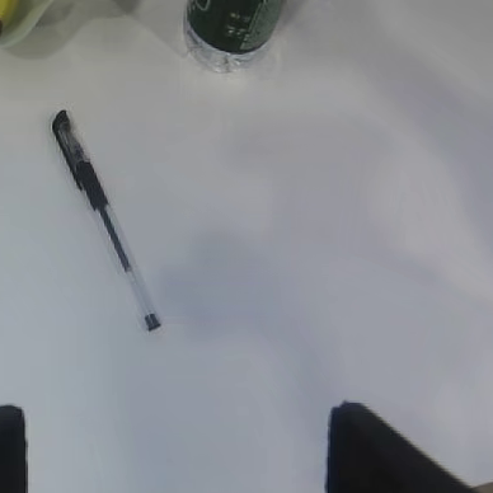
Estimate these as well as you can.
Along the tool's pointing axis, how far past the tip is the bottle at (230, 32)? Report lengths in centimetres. In the pointing direction, the distance still to close between the jaws and the bottle at (230, 32) is 31.1 cm.
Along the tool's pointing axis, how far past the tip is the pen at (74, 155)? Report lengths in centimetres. In the pointing direction, the distance still to close between the jaws and the pen at (74, 155) is 29.2 cm.
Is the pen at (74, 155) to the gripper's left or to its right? To bring the tool in line with the pen at (74, 155), nudge it left.
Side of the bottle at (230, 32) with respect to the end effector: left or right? Relative to my fingers, the bottle at (230, 32) is on my right.
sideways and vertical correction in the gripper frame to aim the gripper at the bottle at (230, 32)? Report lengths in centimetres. In the gripper's frame, pointing the fingers straight at the bottle at (230, 32) calls for a shift of 3.4 cm to the right and 7.9 cm up.
